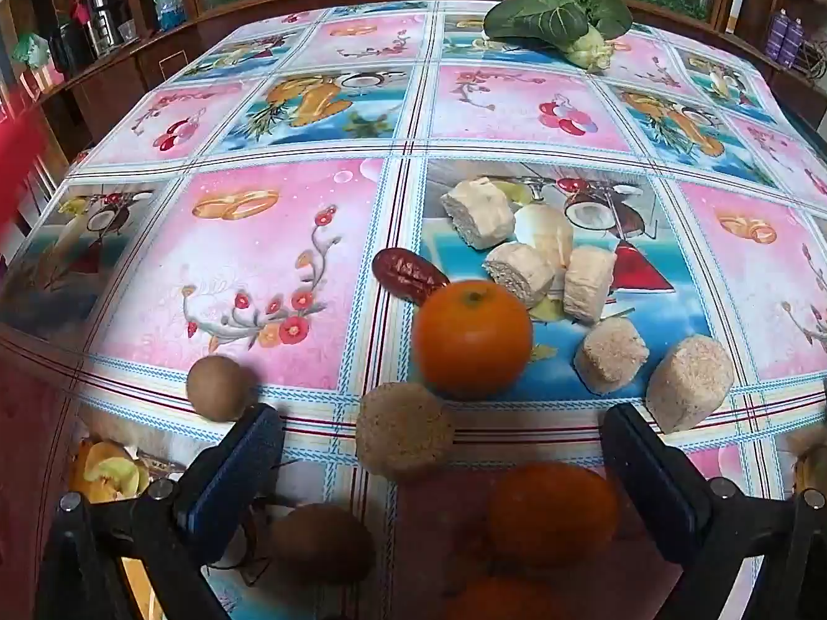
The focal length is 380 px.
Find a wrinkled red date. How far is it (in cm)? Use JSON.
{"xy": [408, 274], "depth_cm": 13.6}
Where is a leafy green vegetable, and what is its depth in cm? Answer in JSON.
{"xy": [561, 22], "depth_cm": 27.1}
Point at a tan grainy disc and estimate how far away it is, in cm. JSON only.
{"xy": [404, 437], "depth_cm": 9.6}
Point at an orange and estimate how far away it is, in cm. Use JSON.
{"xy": [471, 337], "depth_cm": 10.0}
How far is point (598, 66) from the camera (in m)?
0.28
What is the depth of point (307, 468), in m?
0.10
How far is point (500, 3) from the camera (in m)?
0.28
